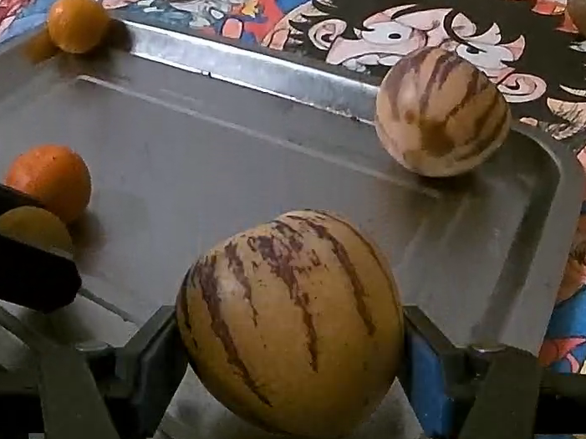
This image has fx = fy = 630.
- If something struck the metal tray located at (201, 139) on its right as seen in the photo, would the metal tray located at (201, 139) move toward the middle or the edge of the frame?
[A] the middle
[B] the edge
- B
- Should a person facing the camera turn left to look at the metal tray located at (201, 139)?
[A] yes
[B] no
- B
